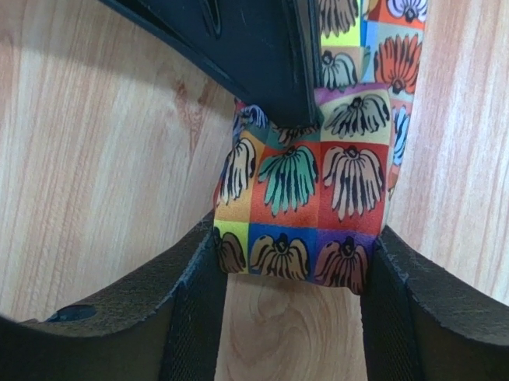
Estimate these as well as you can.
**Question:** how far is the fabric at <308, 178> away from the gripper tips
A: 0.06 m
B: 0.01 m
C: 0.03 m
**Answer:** C

